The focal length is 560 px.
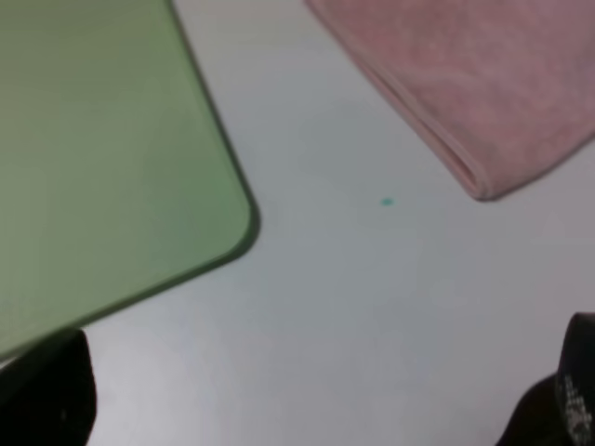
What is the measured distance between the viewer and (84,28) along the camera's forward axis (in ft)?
1.628

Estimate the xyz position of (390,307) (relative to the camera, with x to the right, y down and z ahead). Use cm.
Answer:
(6.3, 5.7, 39.6)

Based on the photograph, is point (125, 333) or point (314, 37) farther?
point (314, 37)

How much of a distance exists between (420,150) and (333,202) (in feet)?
0.260

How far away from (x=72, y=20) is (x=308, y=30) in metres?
0.208

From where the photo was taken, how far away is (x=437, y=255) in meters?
0.406

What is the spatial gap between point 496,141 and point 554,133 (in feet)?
0.160

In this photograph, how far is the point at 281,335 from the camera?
1.297ft

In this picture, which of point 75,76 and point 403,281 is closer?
point 403,281

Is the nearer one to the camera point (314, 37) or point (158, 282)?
point (158, 282)

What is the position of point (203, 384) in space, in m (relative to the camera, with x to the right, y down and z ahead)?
(-0.068, 0.108, 0.389)

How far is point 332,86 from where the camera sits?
0.459 m

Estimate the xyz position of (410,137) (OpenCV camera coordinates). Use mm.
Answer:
(84, -70, 438)

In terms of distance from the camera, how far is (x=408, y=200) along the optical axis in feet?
1.383

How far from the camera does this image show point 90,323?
1.349 ft

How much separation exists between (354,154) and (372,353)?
152 millimetres

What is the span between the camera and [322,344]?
1.283 ft

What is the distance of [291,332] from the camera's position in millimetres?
396

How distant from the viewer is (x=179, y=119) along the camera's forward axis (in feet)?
1.501

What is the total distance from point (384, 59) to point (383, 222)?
129 millimetres

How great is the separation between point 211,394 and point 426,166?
0.747 feet
